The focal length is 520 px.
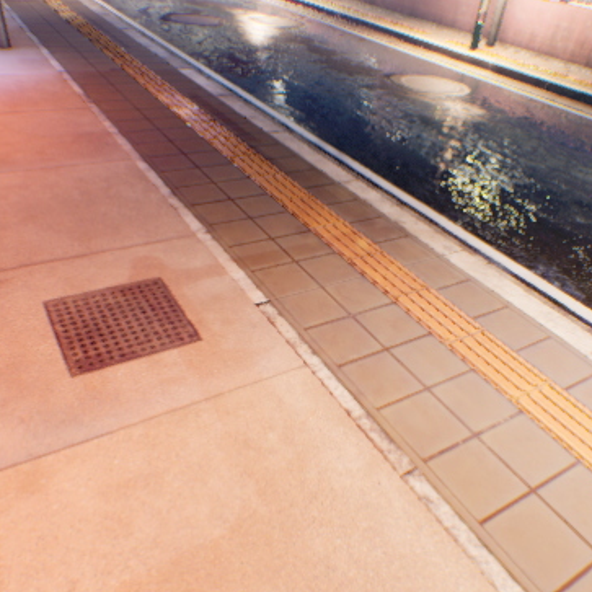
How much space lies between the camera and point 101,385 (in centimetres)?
251

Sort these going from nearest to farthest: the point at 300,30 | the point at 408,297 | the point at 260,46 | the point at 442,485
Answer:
the point at 442,485 → the point at 408,297 → the point at 260,46 → the point at 300,30

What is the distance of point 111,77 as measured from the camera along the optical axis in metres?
6.99

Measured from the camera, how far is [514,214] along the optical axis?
5.06 m

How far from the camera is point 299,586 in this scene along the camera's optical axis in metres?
1.77

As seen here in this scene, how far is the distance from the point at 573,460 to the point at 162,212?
3.17m

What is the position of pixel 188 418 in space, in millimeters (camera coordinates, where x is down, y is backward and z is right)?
(565, -2373, -483)

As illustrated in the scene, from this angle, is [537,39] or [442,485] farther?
[537,39]

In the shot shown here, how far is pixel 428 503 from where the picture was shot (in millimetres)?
2071

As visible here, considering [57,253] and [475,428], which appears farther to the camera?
[57,253]

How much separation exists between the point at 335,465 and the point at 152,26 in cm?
1141

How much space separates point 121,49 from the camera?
828cm

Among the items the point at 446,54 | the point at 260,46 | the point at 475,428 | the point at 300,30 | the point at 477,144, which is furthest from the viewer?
the point at 300,30

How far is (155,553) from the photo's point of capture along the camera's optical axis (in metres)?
1.84

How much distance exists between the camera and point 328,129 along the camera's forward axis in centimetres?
674

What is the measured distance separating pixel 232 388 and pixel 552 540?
1.53 m

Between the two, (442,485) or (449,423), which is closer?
(442,485)

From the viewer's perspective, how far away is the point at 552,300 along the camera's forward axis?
3.81m

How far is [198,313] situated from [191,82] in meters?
5.11

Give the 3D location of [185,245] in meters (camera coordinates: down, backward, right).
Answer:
(-0.33, -3.65, -0.75)

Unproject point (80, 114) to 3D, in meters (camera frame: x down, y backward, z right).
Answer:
(-1.85, -5.69, -2.22)

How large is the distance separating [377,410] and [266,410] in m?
0.54

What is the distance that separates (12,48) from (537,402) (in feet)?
27.1
